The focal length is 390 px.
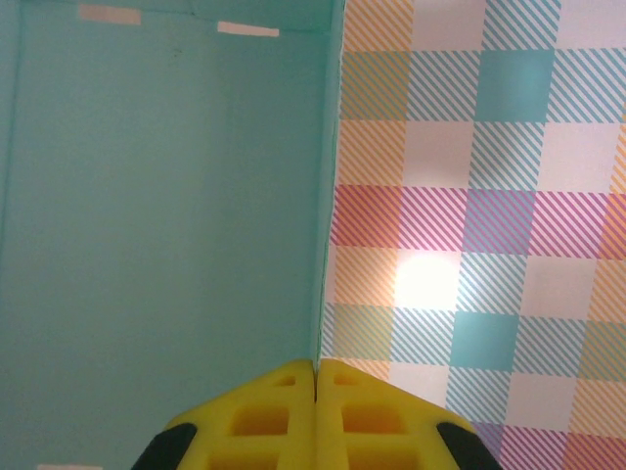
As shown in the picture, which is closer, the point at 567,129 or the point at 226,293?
the point at 226,293

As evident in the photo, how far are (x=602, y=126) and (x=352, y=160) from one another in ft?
1.048

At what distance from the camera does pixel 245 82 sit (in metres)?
0.127

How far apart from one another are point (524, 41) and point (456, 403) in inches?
20.18

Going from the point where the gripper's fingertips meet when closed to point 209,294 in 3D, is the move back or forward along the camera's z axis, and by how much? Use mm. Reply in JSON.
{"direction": "forward", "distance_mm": 31}

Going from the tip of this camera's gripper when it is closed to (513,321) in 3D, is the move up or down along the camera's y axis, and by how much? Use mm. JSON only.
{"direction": "down", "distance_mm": 87}

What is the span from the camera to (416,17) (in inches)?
19.28

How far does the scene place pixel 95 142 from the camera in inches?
4.90

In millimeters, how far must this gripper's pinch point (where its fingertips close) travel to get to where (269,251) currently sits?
45

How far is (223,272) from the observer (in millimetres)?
124

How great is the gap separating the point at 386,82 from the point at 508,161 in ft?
0.630

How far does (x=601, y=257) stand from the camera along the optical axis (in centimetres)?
51.5

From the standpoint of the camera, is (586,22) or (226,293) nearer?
(226,293)

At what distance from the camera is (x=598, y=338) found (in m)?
0.535

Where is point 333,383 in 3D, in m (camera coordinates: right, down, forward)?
(0.005, 0.030, 0.079)

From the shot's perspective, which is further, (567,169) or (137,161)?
(567,169)

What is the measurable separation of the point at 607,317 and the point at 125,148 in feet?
2.097

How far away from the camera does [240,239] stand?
124 mm

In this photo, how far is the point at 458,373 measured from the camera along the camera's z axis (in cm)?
57.1

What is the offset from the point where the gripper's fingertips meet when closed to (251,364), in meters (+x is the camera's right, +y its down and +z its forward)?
(-0.020, 0.006, 0.029)

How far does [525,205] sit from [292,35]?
19.30 inches

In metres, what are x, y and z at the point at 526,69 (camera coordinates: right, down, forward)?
(0.278, -0.213, 0.485)

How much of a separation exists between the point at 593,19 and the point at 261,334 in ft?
1.910

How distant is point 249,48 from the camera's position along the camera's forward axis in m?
0.128

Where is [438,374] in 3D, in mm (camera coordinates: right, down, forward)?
(196, 208, 576)
